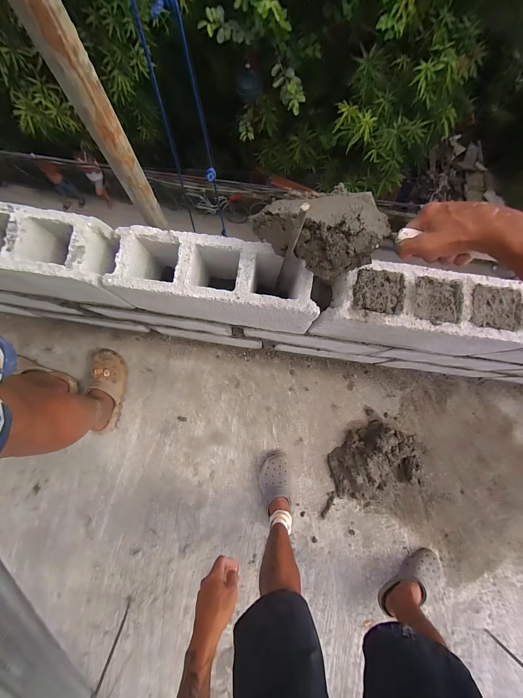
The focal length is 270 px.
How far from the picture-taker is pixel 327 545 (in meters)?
1.030

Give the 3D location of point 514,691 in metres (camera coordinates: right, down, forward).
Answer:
(0.918, 1.243, 0.975)

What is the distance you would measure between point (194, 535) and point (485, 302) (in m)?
1.152

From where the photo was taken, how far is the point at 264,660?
0.464 m

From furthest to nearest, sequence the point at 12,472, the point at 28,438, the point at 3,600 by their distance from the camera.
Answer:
the point at 12,472
the point at 28,438
the point at 3,600

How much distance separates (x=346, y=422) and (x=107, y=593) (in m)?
1.086

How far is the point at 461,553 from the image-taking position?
104.0cm

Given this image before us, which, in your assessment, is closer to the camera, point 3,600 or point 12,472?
point 3,600

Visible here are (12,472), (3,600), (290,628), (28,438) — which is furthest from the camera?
(12,472)

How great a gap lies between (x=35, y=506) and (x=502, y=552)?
177.9 centimetres

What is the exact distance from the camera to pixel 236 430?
41.74 inches

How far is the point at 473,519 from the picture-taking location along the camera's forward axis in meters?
1.049

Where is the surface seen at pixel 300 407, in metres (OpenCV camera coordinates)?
(0.158, 0.235, 1.079)

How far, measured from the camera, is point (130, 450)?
40.43 inches

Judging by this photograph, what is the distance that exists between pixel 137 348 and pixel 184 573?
872mm

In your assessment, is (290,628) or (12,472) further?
(12,472)

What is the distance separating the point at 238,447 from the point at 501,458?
1.051 metres

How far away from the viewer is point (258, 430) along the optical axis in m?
1.061

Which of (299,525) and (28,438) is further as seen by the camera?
(299,525)

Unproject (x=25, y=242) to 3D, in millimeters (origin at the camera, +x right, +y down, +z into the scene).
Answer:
(-422, -190, 480)

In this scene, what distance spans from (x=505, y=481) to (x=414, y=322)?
1.055 meters

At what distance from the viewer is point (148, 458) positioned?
1034mm

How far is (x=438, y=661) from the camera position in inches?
20.30
